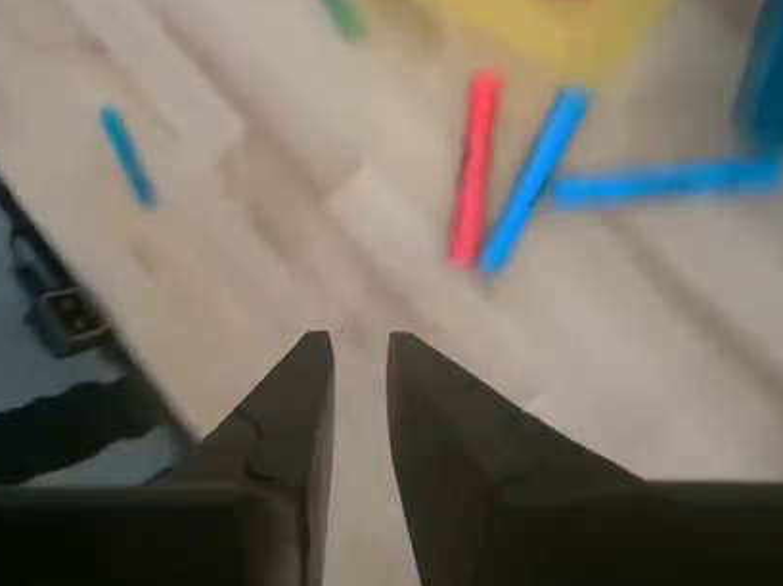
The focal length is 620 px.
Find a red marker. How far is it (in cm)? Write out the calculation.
Position in the image: (487, 83)
Endpoints: (462, 264), (488, 70)
Span in the image = sqrt((488 - 462)^2 + (264 - 70)^2) = 196 px
True span: about 12.5 cm
Distance = focal length * true span / span in the image = 620 * 12.5 / 196 = 39.5 cm
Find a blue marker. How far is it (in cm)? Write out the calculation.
Position in the image: (567, 113)
Endpoints: (487, 274), (580, 88)
Span in the image = sqrt((580 - 487)^2 + (274 - 88)^2) = 208 px
True span: about 12.9 cm
Distance = focal length * true span / span in the image = 620 * 12.9 / 208 = 38.5 cm
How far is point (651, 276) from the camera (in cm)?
37.8
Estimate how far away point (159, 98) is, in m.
0.482
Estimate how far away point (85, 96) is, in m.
0.505
